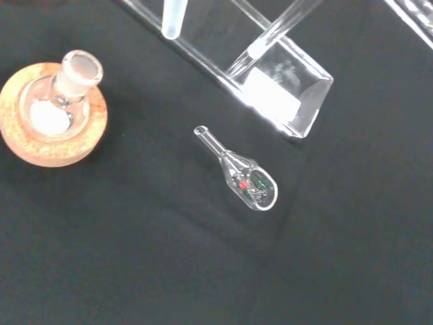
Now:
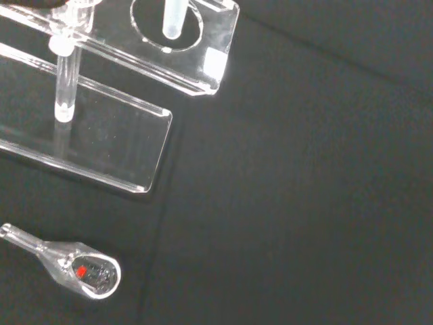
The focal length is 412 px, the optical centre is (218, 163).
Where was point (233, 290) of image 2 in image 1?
[353, 245]
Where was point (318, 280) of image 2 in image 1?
[421, 261]
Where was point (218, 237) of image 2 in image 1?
[349, 197]
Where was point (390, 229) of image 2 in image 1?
out of view
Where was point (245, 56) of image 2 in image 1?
[397, 48]
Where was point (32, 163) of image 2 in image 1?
[223, 85]
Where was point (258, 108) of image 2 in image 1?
[399, 97]
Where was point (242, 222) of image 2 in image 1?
[370, 191]
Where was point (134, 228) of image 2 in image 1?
[287, 165]
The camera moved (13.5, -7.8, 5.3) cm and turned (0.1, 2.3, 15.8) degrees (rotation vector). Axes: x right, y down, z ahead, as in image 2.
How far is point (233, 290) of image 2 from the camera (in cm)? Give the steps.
Same point in image 1: (353, 245)
Lens distortion: small
Corrected for the turn = (353, 245) rotated by (-0.1, -2.3, -15.8) degrees = (352, 208)
Shift in x = 352 − 233 = 119 px
Pixels from centre = 352 − 218 = 134 px
Depth = (focal length × move right − pixels from centre × move ahead) ÷ shift = (412 × 13.5 − 134 × 5.3) ÷ 119 = (5562 − 710.2) ÷ 119 = 4851.8 ÷ 119 = 40.8 cm
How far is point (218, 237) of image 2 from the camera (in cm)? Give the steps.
Same point in image 1: (349, 197)
Lens distortion: small
Corrected for the turn = (349, 197) rotated by (-0.1, -2.3, -15.8) degrees = (336, 163)
Shift in x = 336 − 218 = 118 px
Pixels from centre = 336 − 218 = 118 px
Depth = (focal length × move right − pixels from centre × move ahead) ÷ shift = (412 × 13.5 − 118 × 5.3) ÷ 118 = (5562 − 625.4) ÷ 118 = 4936.6 ÷ 118 = 41.8 cm
